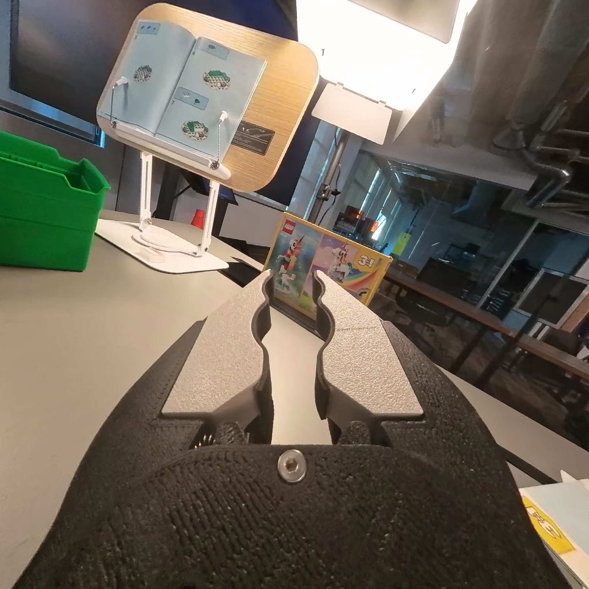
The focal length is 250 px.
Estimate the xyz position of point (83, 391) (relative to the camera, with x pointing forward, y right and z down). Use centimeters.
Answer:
(16.0, -13.6, 6.3)

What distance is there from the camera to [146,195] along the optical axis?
0.468 metres

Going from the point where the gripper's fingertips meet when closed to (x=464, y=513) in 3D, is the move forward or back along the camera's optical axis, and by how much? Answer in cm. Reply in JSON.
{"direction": "back", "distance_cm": 10.9}

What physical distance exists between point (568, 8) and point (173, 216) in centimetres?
364.3

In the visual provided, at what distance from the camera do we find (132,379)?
182mm

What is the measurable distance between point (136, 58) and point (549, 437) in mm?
862

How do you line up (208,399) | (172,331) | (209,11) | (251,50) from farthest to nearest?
(209,11) > (251,50) > (172,331) > (208,399)

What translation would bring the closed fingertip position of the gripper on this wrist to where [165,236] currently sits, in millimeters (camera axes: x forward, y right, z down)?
(357, -265, -107)

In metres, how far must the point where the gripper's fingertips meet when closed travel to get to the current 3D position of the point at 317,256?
0.254

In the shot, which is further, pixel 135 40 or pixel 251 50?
pixel 135 40

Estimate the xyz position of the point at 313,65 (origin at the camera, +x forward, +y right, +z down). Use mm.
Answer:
(366, 27, -340)

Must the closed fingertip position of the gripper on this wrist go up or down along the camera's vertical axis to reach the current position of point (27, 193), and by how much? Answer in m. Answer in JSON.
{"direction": "up", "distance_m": 0.077}

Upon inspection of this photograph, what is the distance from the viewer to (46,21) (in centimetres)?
83.7

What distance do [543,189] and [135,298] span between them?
5.559 metres

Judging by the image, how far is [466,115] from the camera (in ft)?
10.503

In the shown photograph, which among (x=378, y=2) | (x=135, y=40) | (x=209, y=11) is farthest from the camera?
(x=209, y=11)

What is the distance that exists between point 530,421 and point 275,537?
0.514 m

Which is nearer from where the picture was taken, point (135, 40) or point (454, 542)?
point (454, 542)

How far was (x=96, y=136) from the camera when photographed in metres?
2.167

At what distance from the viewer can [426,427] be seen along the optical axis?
0.198 ft

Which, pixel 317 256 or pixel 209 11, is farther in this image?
pixel 209 11

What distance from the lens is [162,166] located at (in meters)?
2.342

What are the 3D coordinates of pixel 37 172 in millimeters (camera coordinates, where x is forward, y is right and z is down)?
(217, -226, -107)

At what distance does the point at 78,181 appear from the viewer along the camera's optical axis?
38.2 centimetres

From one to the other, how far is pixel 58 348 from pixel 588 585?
40.3 cm

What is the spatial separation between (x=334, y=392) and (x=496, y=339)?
18.458ft

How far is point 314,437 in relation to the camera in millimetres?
197
